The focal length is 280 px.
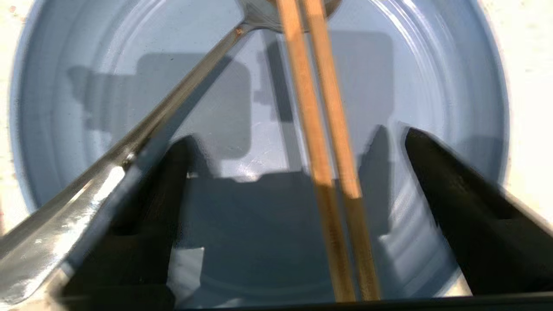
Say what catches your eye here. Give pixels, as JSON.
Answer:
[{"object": "light-blue plate", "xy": [432, 87]}, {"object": "metal spoon", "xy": [172, 104]}]

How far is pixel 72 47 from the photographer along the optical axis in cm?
12.0

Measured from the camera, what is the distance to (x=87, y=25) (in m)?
0.12
